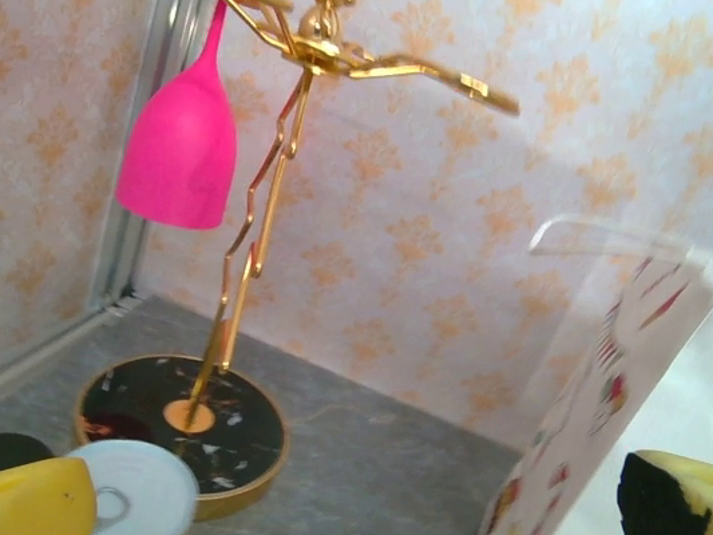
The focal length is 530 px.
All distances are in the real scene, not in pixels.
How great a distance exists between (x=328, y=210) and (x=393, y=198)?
0.069 meters

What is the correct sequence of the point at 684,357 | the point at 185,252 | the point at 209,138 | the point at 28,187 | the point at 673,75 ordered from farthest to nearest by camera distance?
1. the point at 185,252
2. the point at 673,75
3. the point at 28,187
4. the point at 209,138
5. the point at 684,357

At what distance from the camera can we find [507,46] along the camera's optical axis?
482mm

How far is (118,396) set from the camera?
1.247 feet

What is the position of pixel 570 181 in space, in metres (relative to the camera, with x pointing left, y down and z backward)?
(-0.204, -0.082, -0.505)

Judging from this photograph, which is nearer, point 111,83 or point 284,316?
point 111,83

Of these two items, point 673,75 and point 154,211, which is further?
point 673,75

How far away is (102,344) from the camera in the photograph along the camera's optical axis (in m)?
0.461

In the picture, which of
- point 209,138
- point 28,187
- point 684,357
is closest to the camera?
point 684,357

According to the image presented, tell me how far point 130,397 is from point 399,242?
0.964 feet

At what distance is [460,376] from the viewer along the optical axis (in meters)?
0.574

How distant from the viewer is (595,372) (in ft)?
0.951

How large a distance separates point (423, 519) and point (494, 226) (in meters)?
0.281

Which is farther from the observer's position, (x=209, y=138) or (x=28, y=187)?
(x=28, y=187)

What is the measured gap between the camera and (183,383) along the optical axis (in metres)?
0.421

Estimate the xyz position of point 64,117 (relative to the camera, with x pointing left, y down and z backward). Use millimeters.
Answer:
(238, -123, -427)

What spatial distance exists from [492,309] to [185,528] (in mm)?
381

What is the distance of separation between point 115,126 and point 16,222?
0.133 meters

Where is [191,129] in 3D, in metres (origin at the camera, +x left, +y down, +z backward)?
(0.113, -0.095, -0.363)

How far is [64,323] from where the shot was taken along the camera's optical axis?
1.666 feet

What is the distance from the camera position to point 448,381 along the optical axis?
22.77 inches

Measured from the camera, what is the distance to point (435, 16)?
19.08 inches

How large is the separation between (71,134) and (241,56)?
177 millimetres
